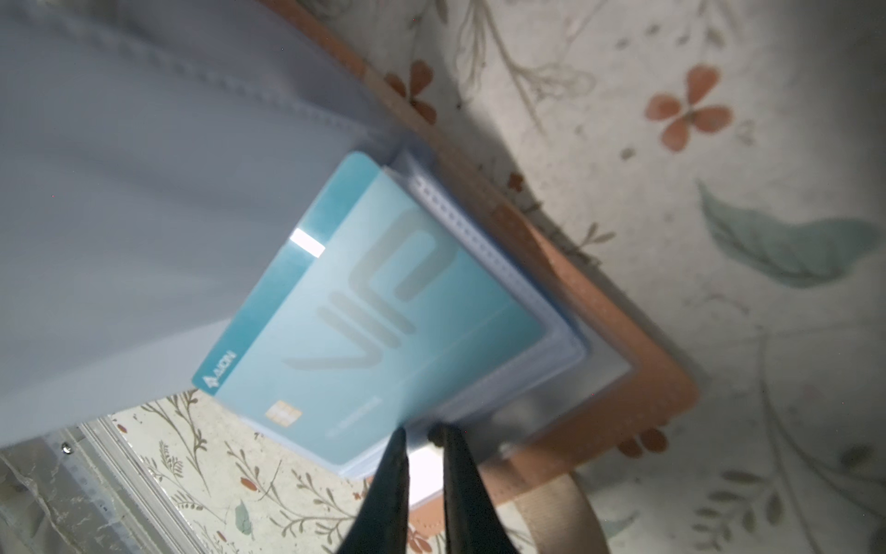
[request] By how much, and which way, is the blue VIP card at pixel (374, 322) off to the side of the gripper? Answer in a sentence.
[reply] Measured sideways from the fingers, the position of the blue VIP card at pixel (374, 322) is 14mm to the left.
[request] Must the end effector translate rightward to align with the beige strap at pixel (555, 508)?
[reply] yep
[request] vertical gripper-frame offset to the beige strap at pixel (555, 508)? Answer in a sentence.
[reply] From the hand camera's perspective, the beige strap at pixel (555, 508) is offset from the gripper centerline by 8mm down.
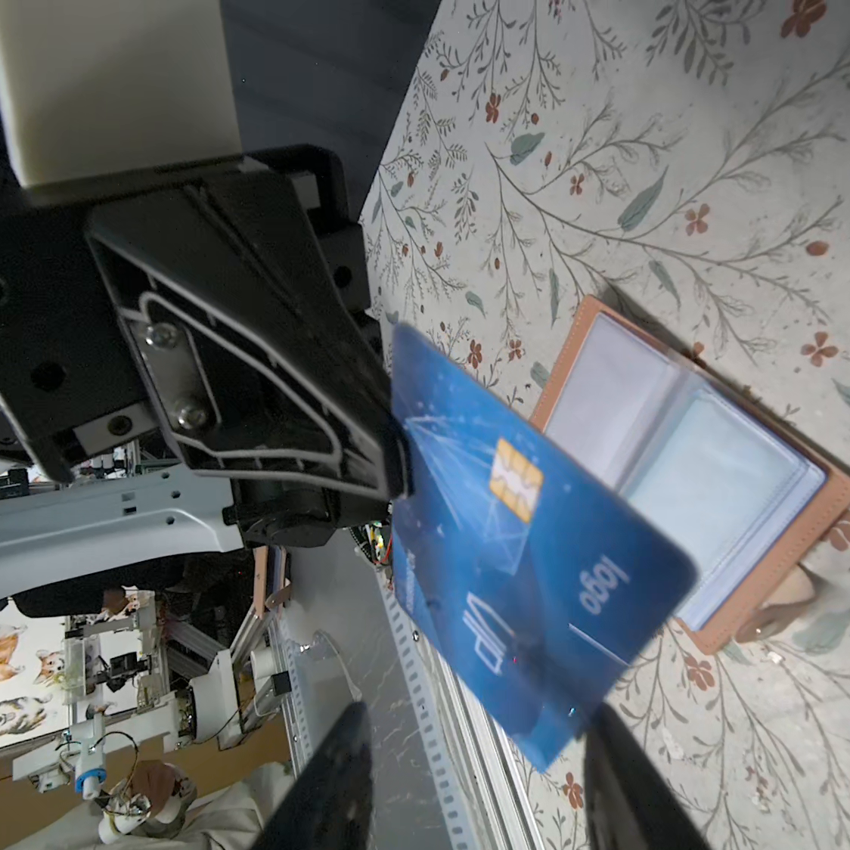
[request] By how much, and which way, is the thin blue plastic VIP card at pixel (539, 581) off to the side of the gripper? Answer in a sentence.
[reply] Measured sideways from the fingers, the position of the thin blue plastic VIP card at pixel (539, 581) is 8mm to the right.
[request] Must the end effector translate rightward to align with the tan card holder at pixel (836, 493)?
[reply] yep
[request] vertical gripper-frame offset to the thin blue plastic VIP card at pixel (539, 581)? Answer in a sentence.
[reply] From the hand camera's perspective, the thin blue plastic VIP card at pixel (539, 581) is offset from the gripper centerline by 33mm up.
